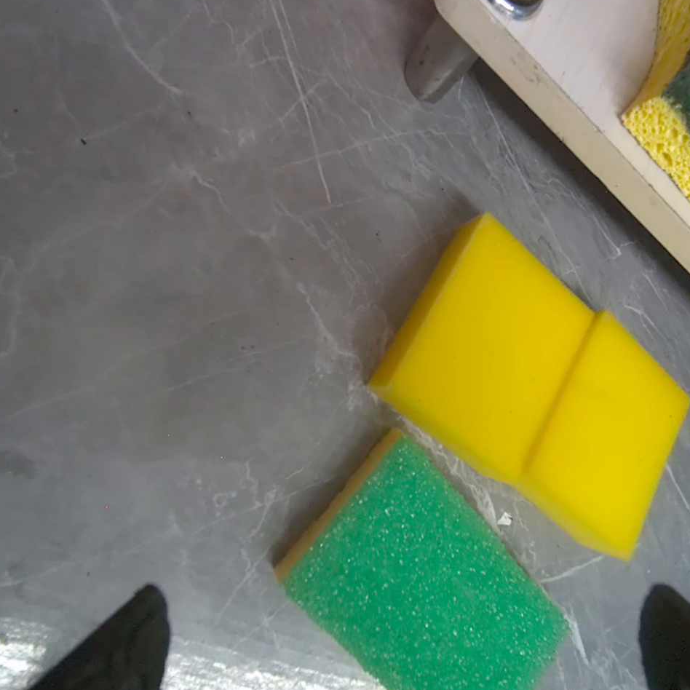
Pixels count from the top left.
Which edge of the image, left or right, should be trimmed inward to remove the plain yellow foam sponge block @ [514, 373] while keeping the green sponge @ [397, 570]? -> Right.
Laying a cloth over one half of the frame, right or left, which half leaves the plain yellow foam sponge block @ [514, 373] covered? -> Right.
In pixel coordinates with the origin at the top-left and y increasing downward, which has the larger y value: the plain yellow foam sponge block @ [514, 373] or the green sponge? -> The green sponge.
